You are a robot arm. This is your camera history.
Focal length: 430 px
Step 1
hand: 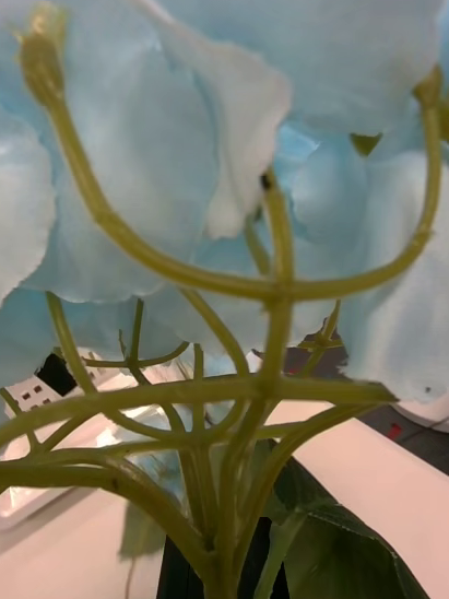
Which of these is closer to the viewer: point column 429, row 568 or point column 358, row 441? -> point column 429, row 568
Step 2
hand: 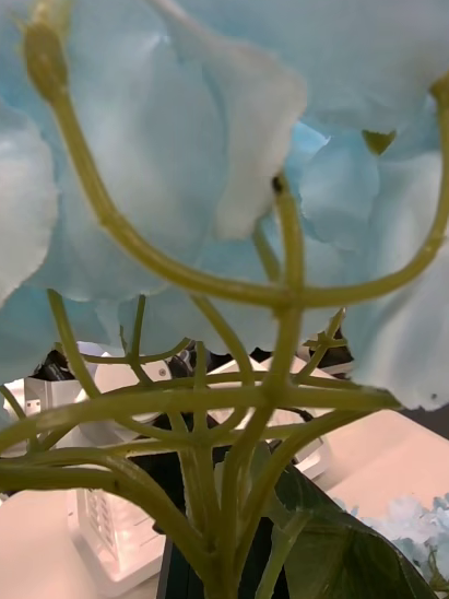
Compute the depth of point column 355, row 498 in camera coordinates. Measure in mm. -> 577
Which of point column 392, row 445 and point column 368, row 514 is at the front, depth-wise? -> point column 368, row 514
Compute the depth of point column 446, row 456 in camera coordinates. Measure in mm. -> 593
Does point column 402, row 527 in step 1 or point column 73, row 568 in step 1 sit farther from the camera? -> point column 73, row 568 in step 1
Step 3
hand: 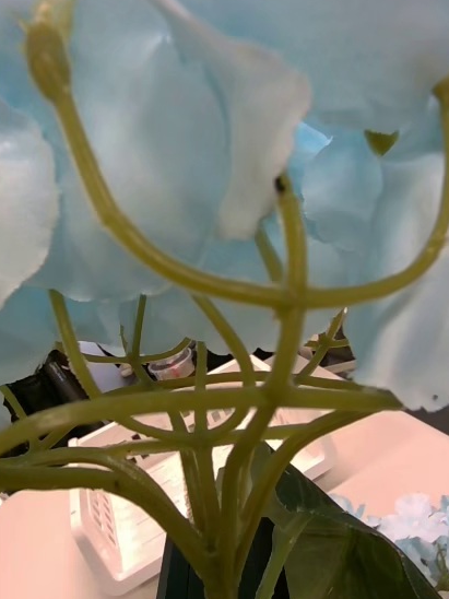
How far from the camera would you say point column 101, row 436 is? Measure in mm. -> 750
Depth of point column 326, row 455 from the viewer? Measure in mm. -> 610
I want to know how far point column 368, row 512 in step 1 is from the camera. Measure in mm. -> 501
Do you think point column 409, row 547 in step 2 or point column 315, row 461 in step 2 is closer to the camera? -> point column 409, row 547 in step 2
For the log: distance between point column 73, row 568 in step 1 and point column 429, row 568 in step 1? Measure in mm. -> 435
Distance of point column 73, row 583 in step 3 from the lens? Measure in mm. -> 599
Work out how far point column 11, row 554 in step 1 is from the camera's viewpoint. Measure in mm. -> 596
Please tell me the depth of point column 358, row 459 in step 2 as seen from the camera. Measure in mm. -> 644
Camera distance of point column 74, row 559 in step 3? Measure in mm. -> 642
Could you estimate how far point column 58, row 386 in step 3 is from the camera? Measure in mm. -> 1083
